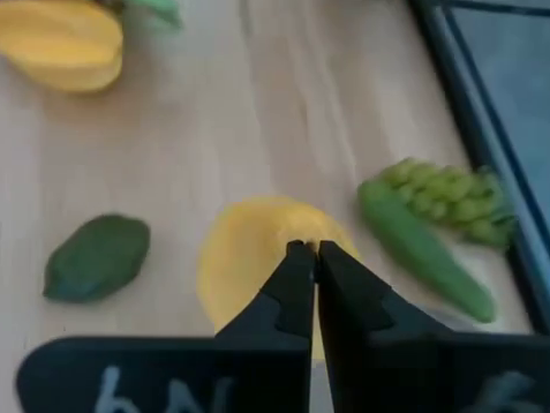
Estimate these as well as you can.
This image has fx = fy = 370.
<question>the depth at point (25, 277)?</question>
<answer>25.4 cm</answer>
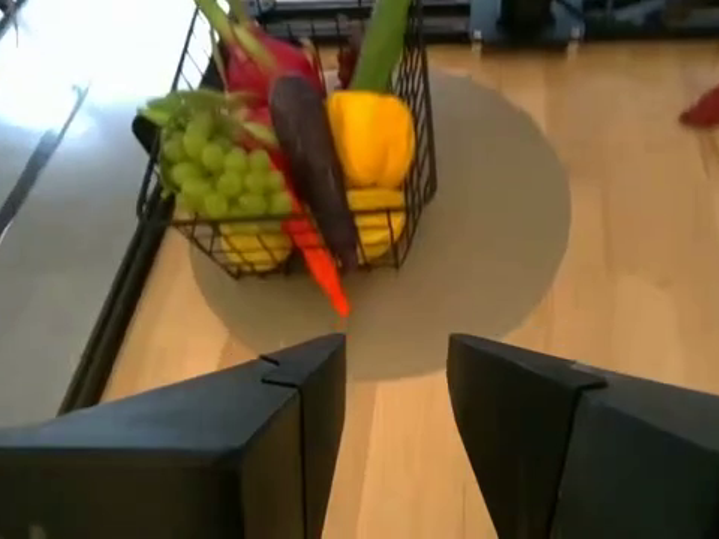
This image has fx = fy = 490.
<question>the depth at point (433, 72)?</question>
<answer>59.2 cm</answer>
